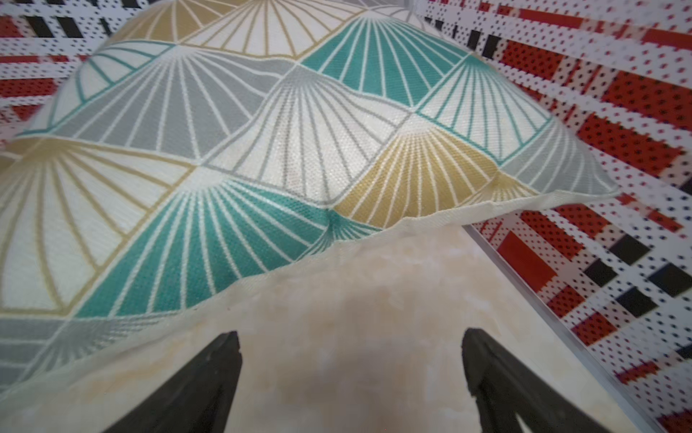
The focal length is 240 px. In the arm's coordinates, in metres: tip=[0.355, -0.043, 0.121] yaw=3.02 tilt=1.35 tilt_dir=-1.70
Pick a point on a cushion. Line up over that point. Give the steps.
Cushion: pixel (262, 150)
Where the gripper would land: (337, 429)
Error right in the picture ≈ -0.046 m
Error up in the picture ≈ 0.077 m
Picture right, in the arm's axes = (cos(yaw), sin(yaw)) = (cos(3.02), sin(3.02)) = (-0.993, 0.121)
Picture up, in the arm's axes = (-sin(yaw), cos(yaw)) = (-0.121, -0.993)
Move = error right · picture right + error up · picture up = -0.046 · (-0.993, 0.121) + 0.077 · (-0.121, -0.993) = (0.036, -0.082) m
New position = tip + move = (0.355, -0.043) + (0.036, -0.082) = (0.391, -0.125) m
Length of the move = √(0.036² + (-0.082)²) = 0.090 m
Lined up already (within 0.02 m)? 0.090 ≥ 0.02, so no
